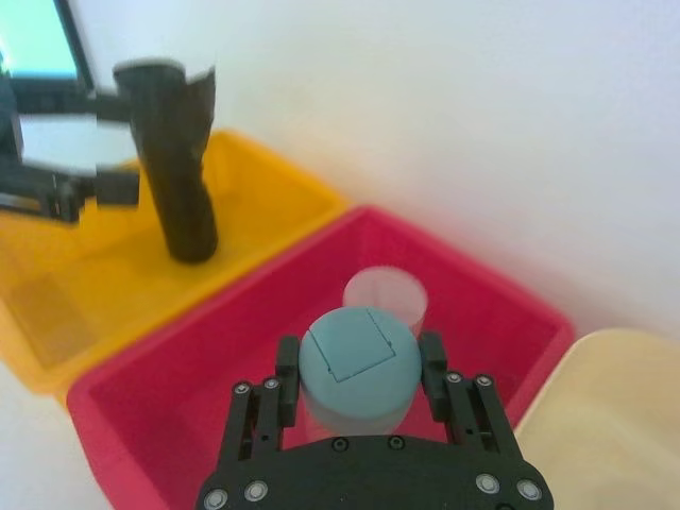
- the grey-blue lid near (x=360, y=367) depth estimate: 0.144 meters
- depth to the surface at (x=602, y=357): 0.234 meters
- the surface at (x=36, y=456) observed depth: 0.225 meters
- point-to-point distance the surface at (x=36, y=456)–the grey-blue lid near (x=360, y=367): 0.202 meters
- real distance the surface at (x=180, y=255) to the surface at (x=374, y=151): 0.179 meters
